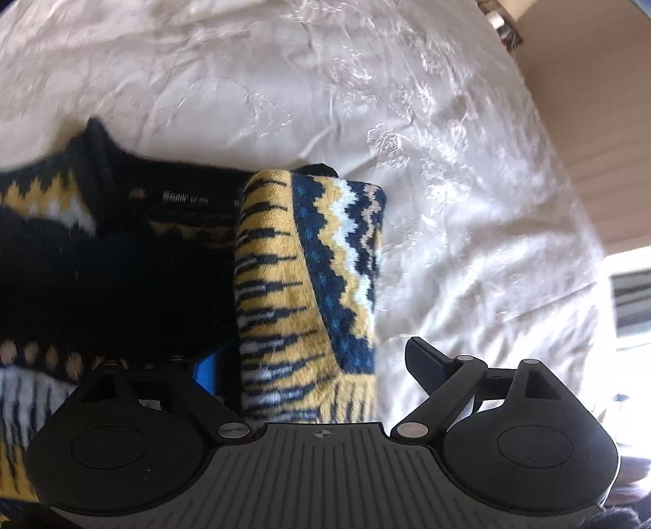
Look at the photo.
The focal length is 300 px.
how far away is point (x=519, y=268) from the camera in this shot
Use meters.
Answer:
0.353 m.
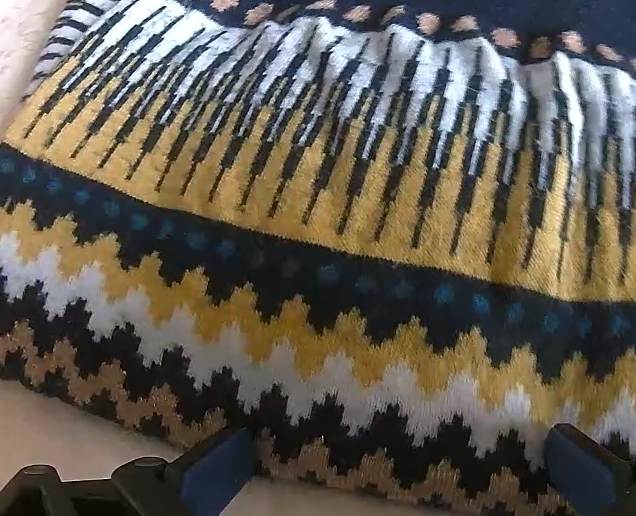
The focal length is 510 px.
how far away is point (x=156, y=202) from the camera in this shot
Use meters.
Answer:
0.152 m.
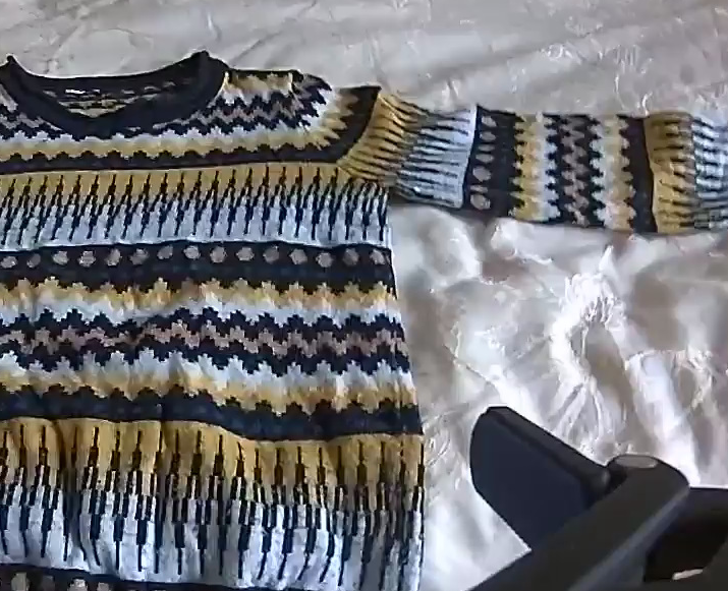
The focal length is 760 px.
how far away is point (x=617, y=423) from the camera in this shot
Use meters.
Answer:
0.418 m.
